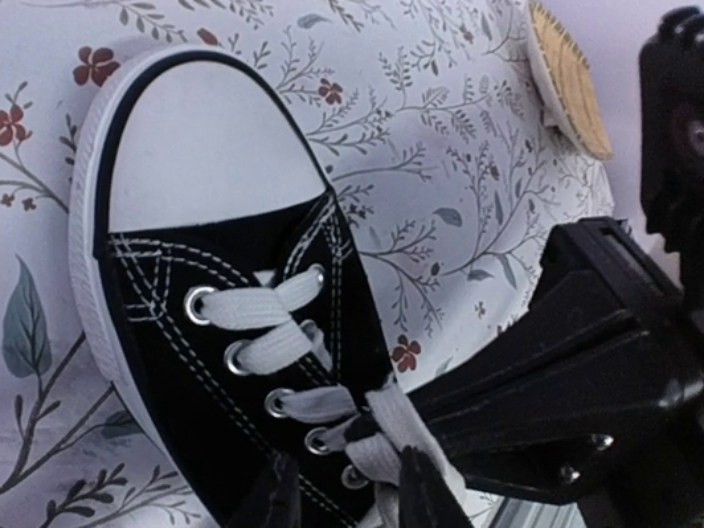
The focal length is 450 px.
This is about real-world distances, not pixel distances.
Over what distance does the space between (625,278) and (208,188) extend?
11.6 cm

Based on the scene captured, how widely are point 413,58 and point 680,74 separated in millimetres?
206

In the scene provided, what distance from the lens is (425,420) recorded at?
10.6 centimetres

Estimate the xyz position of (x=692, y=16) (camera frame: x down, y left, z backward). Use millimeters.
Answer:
(-44, -62, -57)

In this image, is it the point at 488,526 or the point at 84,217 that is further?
the point at 488,526

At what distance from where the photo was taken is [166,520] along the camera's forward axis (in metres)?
0.115

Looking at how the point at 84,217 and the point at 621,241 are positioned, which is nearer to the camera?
the point at 84,217

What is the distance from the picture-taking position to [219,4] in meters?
0.158

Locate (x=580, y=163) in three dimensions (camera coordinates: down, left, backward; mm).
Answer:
(-109, -253, -447)

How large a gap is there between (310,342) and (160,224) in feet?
0.155

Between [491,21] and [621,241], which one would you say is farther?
[491,21]

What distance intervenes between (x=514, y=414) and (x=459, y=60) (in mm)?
264

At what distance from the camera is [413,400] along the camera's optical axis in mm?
109

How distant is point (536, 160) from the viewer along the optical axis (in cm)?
35.0

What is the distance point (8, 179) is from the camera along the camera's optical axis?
10.0cm

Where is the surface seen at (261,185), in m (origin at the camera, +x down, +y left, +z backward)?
(-0.020, 0.024, -0.115)

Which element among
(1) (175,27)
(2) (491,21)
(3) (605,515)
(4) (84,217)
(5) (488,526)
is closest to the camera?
(4) (84,217)

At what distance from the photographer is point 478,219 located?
0.263 meters

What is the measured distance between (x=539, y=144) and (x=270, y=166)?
315 mm

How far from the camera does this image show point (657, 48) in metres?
0.065

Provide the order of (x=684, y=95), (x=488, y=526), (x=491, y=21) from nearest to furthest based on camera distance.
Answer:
1. (x=684, y=95)
2. (x=488, y=526)
3. (x=491, y=21)

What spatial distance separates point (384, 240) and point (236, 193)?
0.339 feet

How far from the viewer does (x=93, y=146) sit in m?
0.092
